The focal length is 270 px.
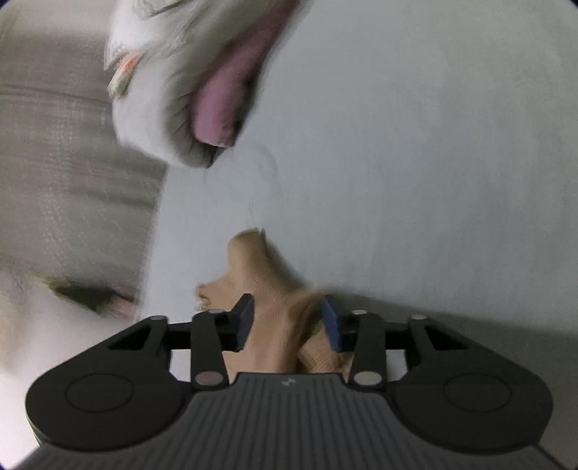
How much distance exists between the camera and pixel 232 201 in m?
0.33

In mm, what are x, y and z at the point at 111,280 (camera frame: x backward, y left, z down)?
(-2290, 1825, 437)

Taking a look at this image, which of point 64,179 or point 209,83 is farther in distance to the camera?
point 64,179

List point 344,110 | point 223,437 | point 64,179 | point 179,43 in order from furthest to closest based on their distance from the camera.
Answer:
point 64,179
point 179,43
point 344,110
point 223,437

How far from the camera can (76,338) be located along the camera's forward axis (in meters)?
1.83

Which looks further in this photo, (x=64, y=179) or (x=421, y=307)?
(x=64, y=179)

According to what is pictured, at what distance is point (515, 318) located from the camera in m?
0.07

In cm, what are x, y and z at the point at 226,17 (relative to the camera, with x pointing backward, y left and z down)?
(-28.5, 9.2, -31.6)

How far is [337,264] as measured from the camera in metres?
0.16

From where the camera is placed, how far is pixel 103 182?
1.91 meters

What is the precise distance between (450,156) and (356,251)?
7.1 centimetres

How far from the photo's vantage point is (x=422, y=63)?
10.7 centimetres

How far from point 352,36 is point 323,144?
9.1cm

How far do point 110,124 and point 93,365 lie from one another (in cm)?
242.6

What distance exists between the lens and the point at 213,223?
1.296 ft

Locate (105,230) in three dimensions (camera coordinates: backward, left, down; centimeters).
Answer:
(-208.7, 172.5, -5.9)

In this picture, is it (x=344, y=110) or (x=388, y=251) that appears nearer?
(x=388, y=251)

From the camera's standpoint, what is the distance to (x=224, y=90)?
0.34m

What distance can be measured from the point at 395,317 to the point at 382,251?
0.03 meters

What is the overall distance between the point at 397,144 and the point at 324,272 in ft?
0.29

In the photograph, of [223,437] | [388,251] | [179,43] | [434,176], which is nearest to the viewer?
[223,437]

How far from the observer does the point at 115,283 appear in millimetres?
2324

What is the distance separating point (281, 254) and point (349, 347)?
12.1 centimetres
